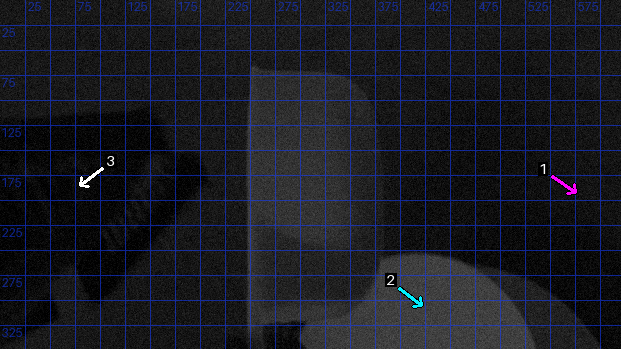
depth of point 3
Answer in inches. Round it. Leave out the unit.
6

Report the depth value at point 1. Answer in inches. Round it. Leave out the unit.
14

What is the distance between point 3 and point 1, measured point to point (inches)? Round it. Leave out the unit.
12

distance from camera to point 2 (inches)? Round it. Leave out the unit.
12

